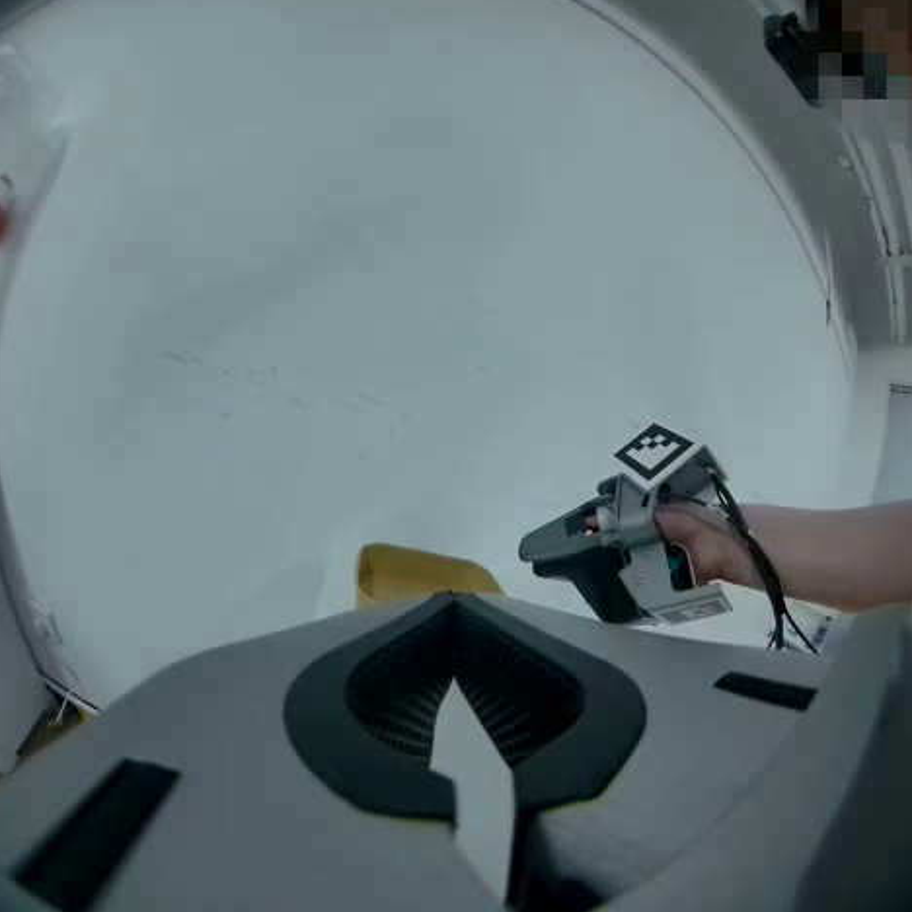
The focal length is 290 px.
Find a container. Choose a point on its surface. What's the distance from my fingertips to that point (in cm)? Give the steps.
Where the fingertips would meet: at (473, 591), depth: about 11.0 cm
Container: at (416, 573), depth: about 36.6 cm
Ahead = object depth - fingertip depth = 36.6 - 11.0 = 25.6 cm
Right of the fingertips: about -5.7 cm
Down from the fingertips: about 10.0 cm
Total distance = sqrt(ahead^2 + right^2 + down^2) = sqrt(25.6^2 + (-5.7)^2 + 10.0^2) = 28.1 cm
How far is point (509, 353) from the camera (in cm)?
38.5
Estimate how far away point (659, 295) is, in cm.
43.4
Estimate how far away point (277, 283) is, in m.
0.293
